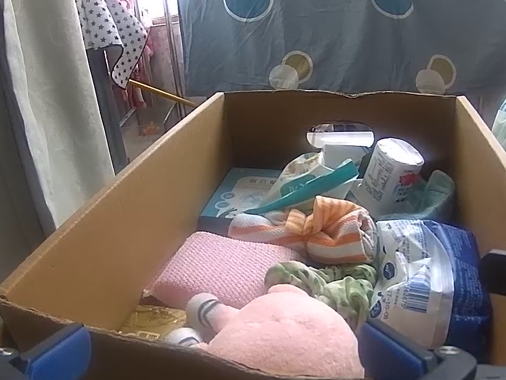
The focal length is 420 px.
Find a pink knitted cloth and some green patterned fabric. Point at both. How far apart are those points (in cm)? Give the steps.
Pink knitted cloth: pixel (220, 262), depth ≈ 32.7 cm
Green patterned fabric: pixel (332, 285), depth ≈ 27.9 cm
Offset across the image ≈ 7.8 cm
Depth offset = 32.7 − 27.9 = 4.8 cm
Total distance = √(offset across the image² + depth offset²) = √(7.8² + 4.8²) = 9.2 cm
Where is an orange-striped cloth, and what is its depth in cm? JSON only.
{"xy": [332, 234], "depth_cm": 32.4}
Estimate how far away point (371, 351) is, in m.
0.123
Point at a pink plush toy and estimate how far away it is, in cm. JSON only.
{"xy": [287, 334], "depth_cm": 19.8}
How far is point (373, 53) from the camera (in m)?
1.409
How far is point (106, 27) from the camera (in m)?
0.895
